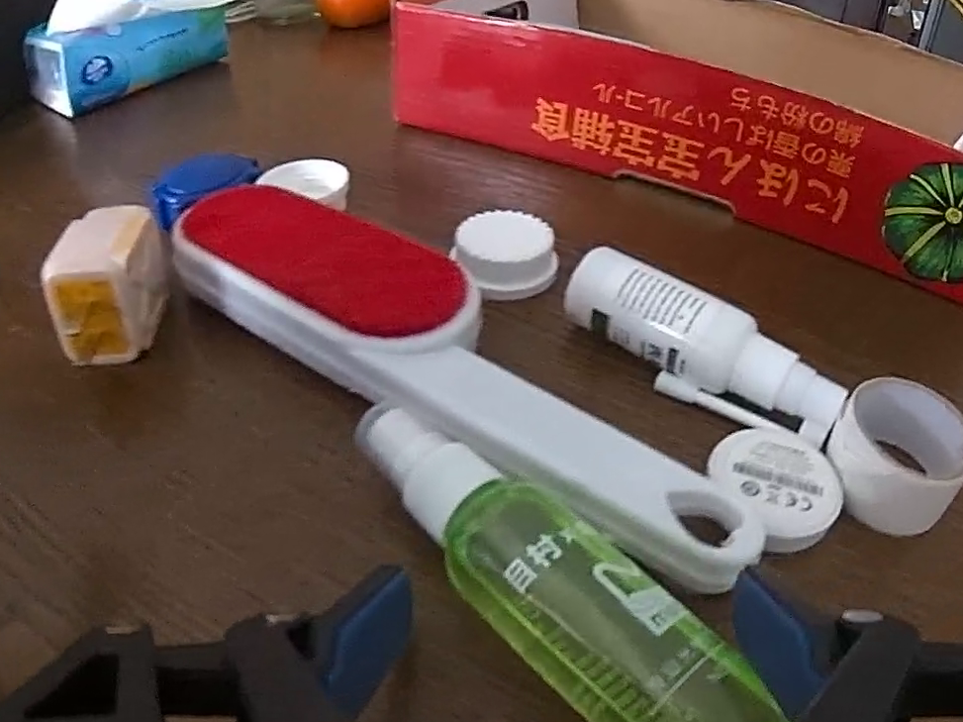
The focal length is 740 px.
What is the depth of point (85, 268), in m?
0.201
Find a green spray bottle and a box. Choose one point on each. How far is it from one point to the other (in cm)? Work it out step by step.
Green spray bottle: at (639, 668), depth: about 12.4 cm
Box: at (881, 154), depth: about 28.7 cm
Offset in the image plane: about 19.8 cm
Depth offset = 28.7 - 12.4 = 16.3 cm
Straight-line distance = sqrt(offset in the image plane^2 + depth offset^2) = sqrt(19.8^2 + 16.3^2) = 25.6 cm
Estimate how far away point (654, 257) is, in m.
0.310
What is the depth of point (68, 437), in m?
0.201
